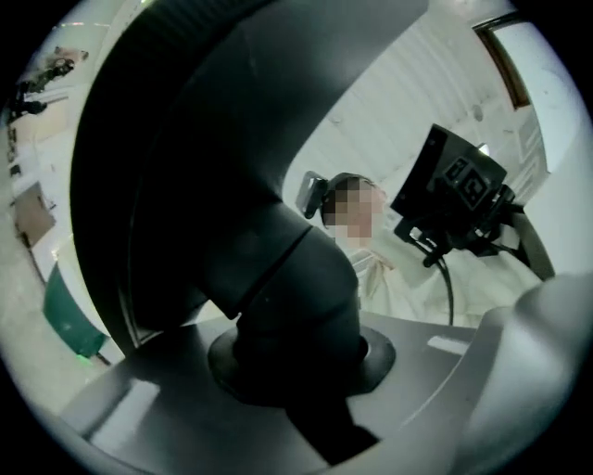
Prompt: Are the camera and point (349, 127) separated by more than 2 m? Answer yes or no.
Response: No

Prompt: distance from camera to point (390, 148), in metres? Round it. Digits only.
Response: 1.3

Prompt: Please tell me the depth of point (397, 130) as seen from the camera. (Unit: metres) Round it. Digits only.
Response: 1.1

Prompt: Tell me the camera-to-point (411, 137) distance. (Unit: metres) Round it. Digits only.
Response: 1.1

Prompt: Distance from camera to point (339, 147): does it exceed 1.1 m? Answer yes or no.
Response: Yes

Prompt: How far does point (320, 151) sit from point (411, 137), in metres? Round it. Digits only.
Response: 1.1

